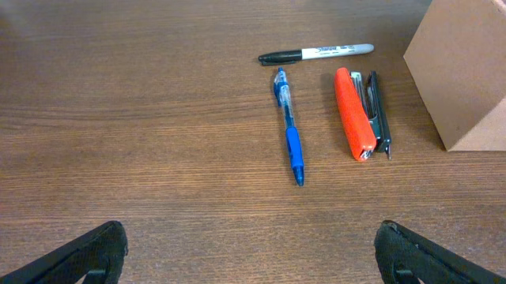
<question>left or right of the gripper, the blue pen @ column 281, row 89?
Options: right | left</question>
<answer>right</answer>
<question>how far do I still have to push forward to be even with the blue pen @ column 281, row 89
Options: 20 centimeters | 14 centimeters</question>
<answer>20 centimeters</answer>
